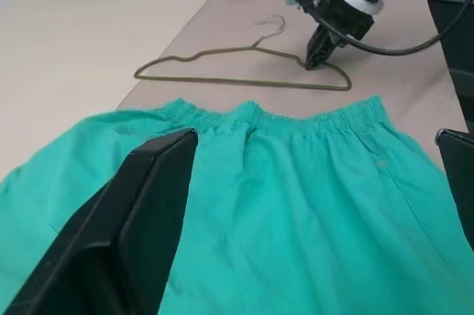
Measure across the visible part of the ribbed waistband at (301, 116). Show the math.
Actual size ≈ 21.5 cm
Edges: (167, 118), (385, 115)
Size in pixels = √((385 − 167)² + (118 − 115)²) = 218 px
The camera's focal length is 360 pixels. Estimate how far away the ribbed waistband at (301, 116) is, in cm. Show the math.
Distance = focal length × actual size / size in pixels = 360 × 21.5 / 218 = 35.5 cm
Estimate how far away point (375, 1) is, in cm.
38.6
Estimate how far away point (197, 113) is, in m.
0.372
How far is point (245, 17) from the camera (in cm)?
58.6
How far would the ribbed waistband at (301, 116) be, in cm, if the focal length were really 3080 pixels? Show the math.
Distance = focal length × actual size / size in pixels = 3080 × 21.5 / 218 = 303.8 cm
